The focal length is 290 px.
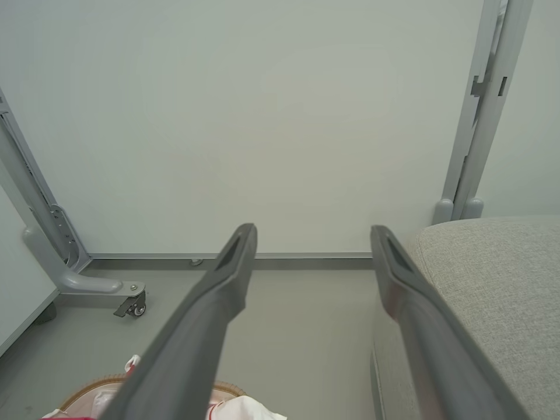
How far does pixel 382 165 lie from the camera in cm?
60.7

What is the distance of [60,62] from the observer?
22.48 inches

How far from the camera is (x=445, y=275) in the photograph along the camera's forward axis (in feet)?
1.012

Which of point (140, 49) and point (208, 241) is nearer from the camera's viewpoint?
point (140, 49)

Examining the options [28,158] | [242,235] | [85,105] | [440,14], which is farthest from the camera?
[28,158]

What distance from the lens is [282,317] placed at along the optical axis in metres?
0.678

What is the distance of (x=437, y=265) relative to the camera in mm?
324

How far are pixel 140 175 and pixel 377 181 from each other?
0.542 m

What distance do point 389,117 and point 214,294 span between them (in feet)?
1.874

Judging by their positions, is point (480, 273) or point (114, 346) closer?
point (480, 273)

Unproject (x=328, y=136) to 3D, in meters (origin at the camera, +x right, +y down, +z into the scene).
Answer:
(0.101, -0.153, 0.590)

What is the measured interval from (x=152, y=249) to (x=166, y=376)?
81.4cm

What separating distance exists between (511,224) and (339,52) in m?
0.397

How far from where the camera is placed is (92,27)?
0.530m

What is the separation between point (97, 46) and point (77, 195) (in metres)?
0.364

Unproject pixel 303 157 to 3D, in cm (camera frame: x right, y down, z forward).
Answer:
(5.1, -11.4, 61.8)

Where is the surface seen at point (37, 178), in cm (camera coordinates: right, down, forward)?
(-57.7, -7.4, 70.9)

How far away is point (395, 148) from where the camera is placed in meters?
0.585

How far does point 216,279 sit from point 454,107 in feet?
2.020

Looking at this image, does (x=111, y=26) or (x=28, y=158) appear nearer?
(x=111, y=26)

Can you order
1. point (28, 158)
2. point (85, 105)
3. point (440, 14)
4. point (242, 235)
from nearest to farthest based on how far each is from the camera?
point (242, 235) < point (440, 14) < point (85, 105) < point (28, 158)

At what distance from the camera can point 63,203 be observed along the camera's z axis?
0.754 metres

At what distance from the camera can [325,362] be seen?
570 mm
